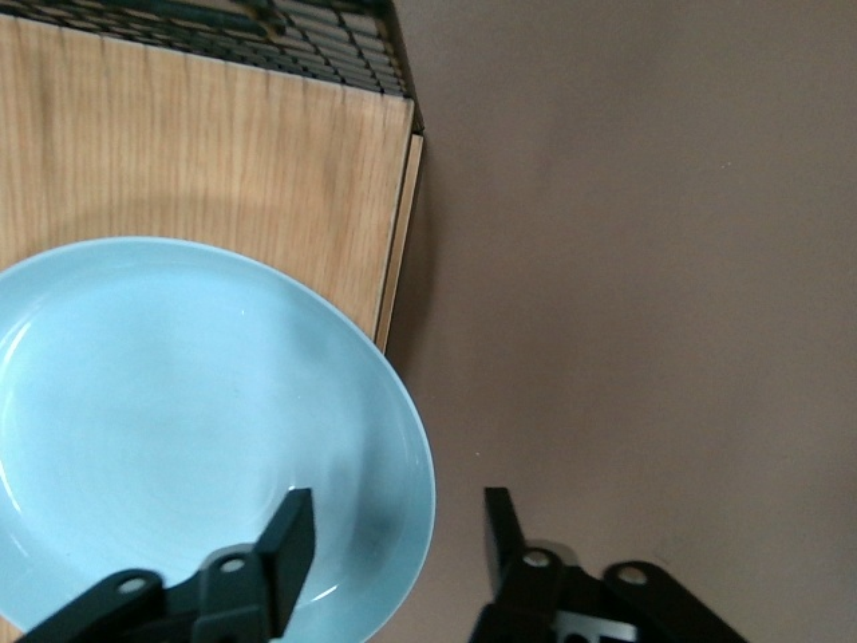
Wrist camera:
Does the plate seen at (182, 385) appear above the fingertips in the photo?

Yes.

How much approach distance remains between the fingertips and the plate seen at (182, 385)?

0.03 meters.

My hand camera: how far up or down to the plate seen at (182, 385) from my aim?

Up by 0.03 meters.

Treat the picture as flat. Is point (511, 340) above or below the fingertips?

Above.

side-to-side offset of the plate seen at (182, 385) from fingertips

Left by 0.08 meters.

